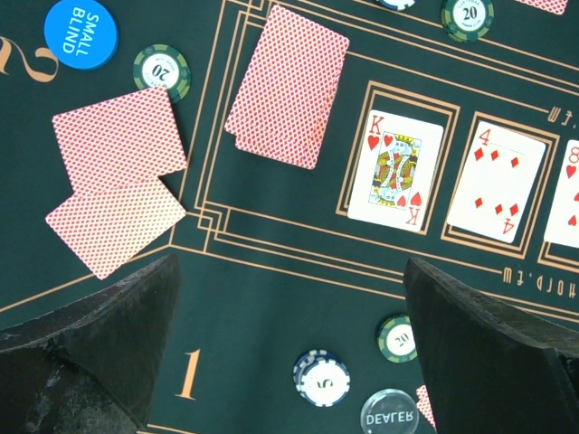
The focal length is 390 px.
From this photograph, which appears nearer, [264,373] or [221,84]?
[221,84]

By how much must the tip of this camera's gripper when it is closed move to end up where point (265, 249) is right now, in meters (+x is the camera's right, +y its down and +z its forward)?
(-0.020, 0.007, 0.163)

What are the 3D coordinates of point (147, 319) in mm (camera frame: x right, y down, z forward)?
(-42, 30, 115)

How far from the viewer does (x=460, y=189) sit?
0.319 metres

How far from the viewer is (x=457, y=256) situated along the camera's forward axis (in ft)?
1.066

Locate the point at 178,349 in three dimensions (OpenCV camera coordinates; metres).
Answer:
(-0.089, 0.107, 0.315)

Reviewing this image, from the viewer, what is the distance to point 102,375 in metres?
0.087

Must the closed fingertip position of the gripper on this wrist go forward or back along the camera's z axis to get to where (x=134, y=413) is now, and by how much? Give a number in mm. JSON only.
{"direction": "back", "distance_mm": 43}

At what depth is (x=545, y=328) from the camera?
0.282 feet

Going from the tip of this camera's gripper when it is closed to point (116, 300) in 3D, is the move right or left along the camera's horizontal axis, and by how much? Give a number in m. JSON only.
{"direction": "left", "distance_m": 0.044}

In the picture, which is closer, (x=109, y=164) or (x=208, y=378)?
(x=109, y=164)

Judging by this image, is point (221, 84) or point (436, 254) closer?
point (221, 84)

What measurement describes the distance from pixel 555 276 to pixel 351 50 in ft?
0.852

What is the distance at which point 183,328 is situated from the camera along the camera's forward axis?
0.313 metres

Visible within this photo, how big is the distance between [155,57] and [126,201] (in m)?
0.108

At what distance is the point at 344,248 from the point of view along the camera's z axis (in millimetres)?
317

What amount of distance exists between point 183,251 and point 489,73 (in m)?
0.284

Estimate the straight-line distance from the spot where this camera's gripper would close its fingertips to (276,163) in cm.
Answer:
16.9

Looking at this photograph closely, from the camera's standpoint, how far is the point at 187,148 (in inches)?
11.90

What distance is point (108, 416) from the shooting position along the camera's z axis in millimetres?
91

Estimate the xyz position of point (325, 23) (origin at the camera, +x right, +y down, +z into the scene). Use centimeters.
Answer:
(2.7, -14.9, 30.1)

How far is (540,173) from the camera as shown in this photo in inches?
12.74

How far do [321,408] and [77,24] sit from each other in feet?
1.158

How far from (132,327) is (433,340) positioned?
0.088 meters

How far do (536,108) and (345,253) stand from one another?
199 mm
